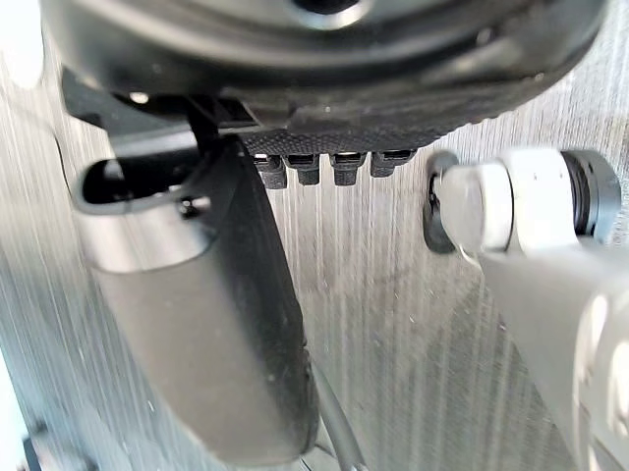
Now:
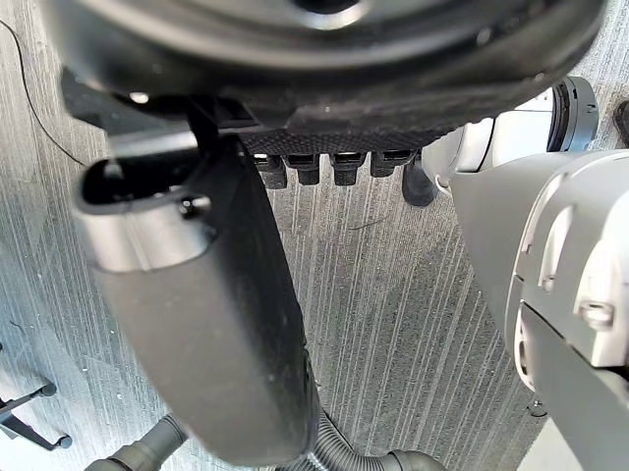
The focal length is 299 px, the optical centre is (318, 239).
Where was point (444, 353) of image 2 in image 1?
[498, 407]
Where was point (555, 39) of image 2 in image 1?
on the gripper
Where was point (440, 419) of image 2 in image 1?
out of view
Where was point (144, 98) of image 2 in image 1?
on the gripper
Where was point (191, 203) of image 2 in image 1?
on the gripper
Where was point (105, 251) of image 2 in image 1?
on the gripper
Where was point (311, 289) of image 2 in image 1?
[344, 348]
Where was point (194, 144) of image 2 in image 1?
on the gripper
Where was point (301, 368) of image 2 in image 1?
on the gripper
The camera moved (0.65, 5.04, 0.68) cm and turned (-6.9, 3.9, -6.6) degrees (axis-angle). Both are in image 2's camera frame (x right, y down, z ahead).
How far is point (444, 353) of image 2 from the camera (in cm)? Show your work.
Same point in image 1: (498, 407)
Lens distortion: small
Corrected for the turn = (498, 407) rotated by (6.9, -3.9, 6.6) degrees = (445, 374)
Disparity in y = 374 - 353 = 21 px
Pixels from centre = 374 - 239 = 135 px
Depth = (focal length * move down - pixels from centre * move ahead) / disparity = (299 * 5.04 - 135 * 0.68) / 21 = (1506.96 - 91.8) / 21 = 1415.16 / 21 = 67.4 cm
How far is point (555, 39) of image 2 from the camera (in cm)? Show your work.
Same point in image 1: it moves with the camera, so can't triangulate
Depth by eye: about 4.6 cm
